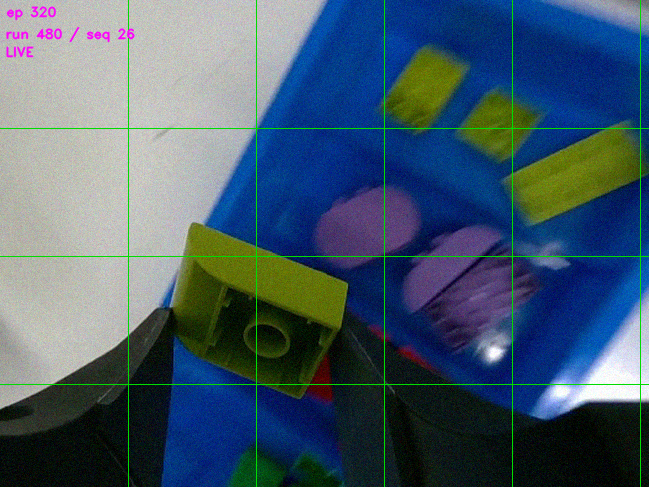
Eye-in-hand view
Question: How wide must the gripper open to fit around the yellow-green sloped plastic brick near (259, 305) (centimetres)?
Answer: 4.6

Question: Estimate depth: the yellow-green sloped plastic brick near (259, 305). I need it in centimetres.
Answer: 13.7

